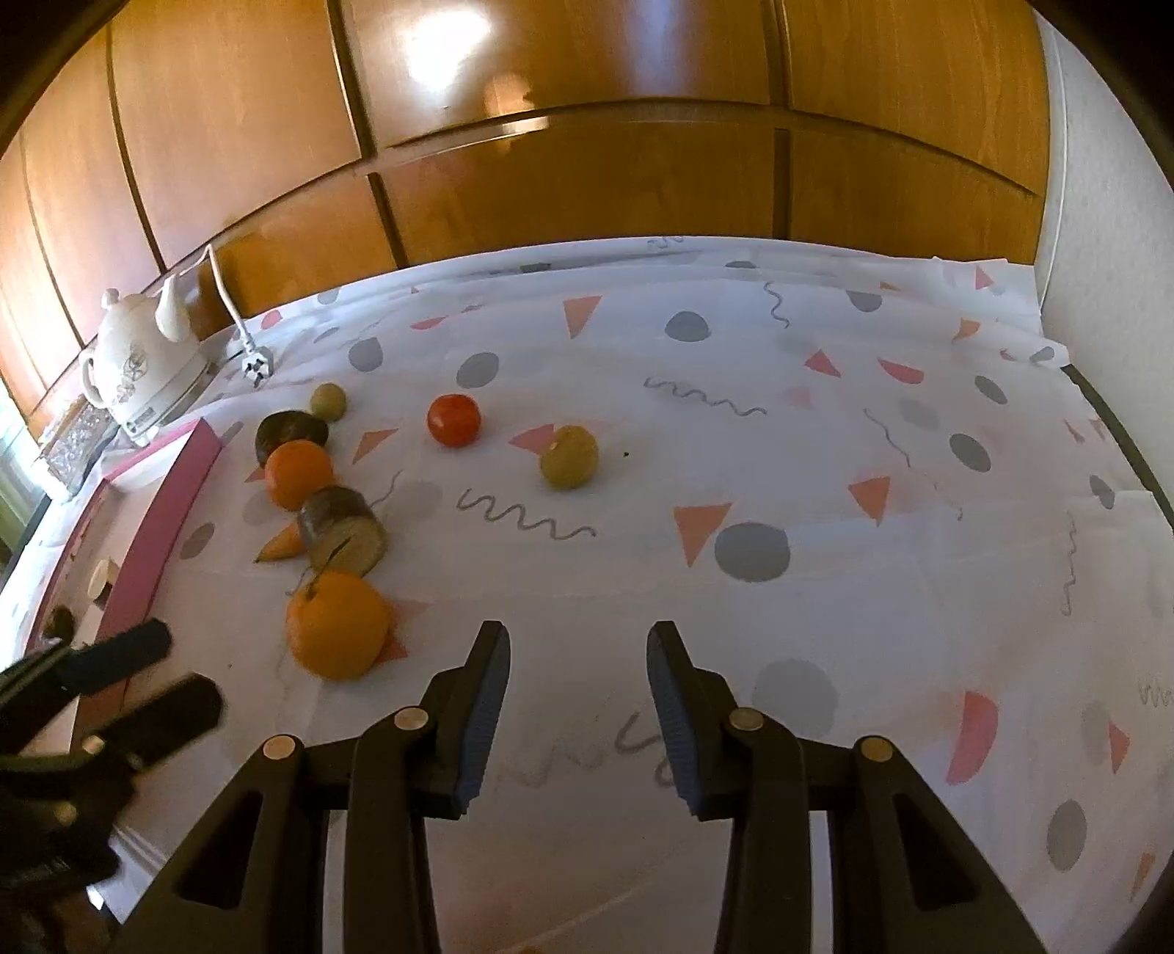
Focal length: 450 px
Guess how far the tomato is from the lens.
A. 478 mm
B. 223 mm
B

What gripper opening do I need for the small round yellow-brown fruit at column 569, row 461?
23 mm

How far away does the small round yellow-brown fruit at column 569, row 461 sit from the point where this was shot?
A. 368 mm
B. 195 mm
B

